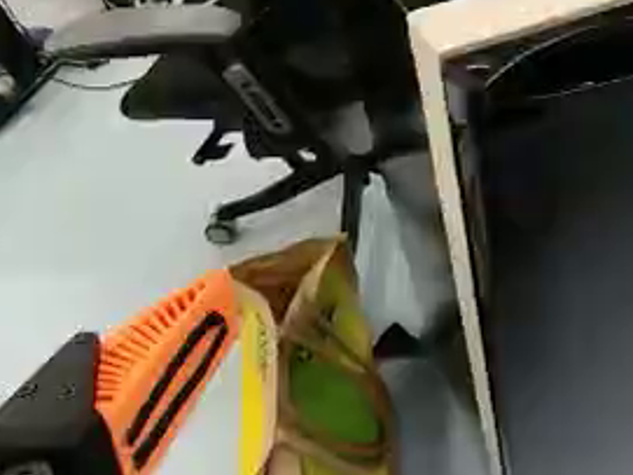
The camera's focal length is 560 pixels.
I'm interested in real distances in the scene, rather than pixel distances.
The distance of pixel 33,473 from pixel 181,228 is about 134.5 cm.
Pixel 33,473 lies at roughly 12.5 cm from the camera.
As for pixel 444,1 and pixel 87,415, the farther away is pixel 444,1.
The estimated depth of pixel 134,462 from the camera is 14.7 cm.
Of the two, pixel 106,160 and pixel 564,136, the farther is pixel 106,160.
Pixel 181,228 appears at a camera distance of 144.4 cm.
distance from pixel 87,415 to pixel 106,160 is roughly 169.1 cm
